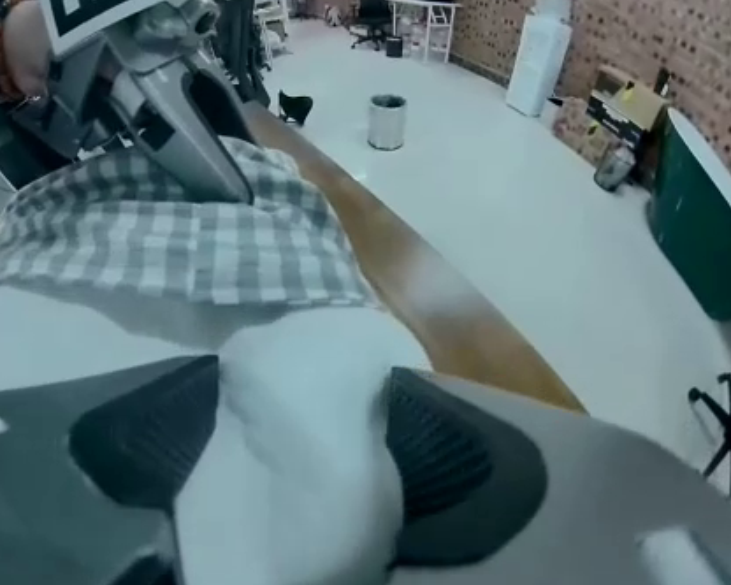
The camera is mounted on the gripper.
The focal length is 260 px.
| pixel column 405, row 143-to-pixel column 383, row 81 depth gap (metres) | 0.5 |
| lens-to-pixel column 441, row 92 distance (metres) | 2.1 |
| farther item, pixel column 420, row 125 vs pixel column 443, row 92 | pixel column 443, row 92 |
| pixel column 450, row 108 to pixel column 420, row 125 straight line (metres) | 0.5 |
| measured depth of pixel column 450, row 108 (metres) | 2.0 |
